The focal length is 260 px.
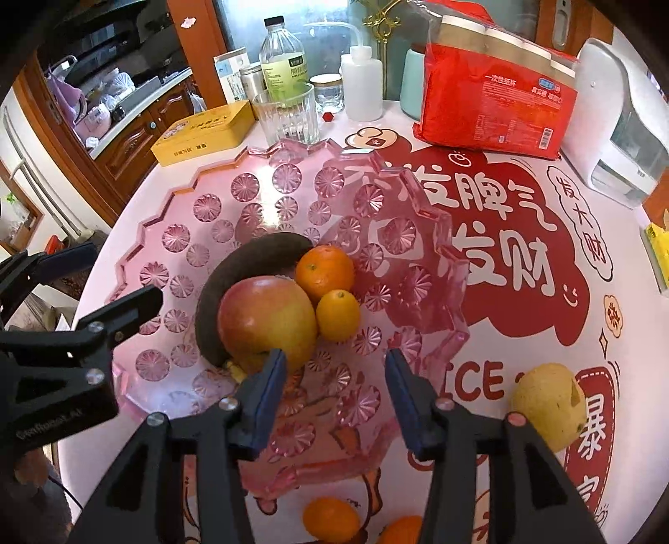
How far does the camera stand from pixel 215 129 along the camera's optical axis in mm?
311

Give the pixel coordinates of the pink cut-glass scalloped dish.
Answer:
[176, 209]

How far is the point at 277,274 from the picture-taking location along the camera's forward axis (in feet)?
0.71

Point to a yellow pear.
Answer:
(548, 404)

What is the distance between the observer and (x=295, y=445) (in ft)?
0.39

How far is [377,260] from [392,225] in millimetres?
29

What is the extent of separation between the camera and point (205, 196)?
220 mm

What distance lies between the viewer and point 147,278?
186mm

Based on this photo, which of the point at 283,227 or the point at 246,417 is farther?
the point at 283,227

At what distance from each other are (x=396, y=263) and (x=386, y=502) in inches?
7.18

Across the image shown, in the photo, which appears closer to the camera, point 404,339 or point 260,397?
point 260,397

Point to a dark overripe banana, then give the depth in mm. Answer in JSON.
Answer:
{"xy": [251, 260], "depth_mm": 204}

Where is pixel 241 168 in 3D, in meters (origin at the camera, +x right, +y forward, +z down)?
(-0.094, 0.222, -0.119)

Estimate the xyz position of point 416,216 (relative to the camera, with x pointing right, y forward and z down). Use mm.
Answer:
(58, 170, -51)

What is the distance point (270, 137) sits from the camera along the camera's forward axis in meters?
0.31

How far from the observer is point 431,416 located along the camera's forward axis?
7.4 cm

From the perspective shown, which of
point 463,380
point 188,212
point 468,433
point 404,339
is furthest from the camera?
point 188,212

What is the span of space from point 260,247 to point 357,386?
0.444 feet

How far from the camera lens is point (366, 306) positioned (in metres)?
0.19

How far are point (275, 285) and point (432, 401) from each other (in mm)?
112
